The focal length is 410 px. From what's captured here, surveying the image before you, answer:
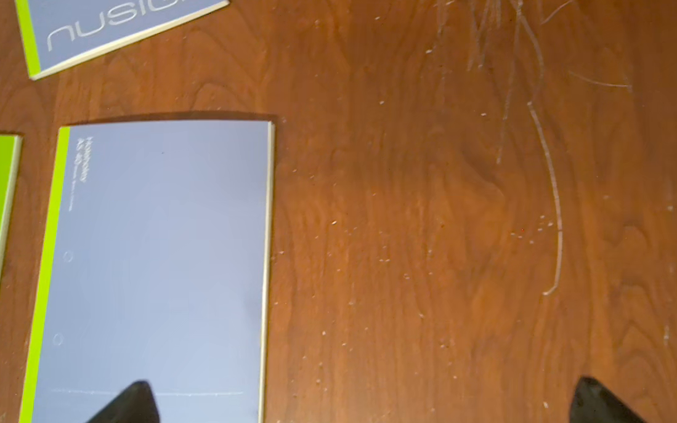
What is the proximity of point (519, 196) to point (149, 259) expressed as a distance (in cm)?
24.0

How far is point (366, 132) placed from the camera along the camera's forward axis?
273 mm

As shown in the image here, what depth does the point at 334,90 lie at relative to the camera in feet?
0.916

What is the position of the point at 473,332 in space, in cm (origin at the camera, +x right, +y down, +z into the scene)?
(8.3, 6.7, 25.2)

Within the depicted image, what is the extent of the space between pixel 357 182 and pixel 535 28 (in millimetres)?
159

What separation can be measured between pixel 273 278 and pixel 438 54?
17.7 centimetres

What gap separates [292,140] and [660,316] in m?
0.251

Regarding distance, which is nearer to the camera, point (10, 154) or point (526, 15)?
point (526, 15)

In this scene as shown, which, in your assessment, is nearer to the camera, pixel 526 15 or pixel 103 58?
pixel 526 15

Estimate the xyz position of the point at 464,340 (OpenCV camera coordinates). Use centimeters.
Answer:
(7.8, 7.2, 25.2)

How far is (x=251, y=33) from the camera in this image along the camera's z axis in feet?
0.955

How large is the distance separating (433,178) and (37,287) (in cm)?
26.3

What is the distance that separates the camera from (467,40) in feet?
0.891

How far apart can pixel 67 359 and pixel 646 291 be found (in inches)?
14.09

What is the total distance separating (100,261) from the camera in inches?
11.18

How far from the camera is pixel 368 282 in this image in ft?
0.861

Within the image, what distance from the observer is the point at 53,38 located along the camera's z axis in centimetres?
30.1

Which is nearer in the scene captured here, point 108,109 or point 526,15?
point 526,15

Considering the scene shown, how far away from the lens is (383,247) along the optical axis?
0.264 metres

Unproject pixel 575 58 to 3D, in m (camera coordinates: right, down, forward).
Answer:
(0.162, -0.098, 0.262)

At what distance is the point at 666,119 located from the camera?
251 mm
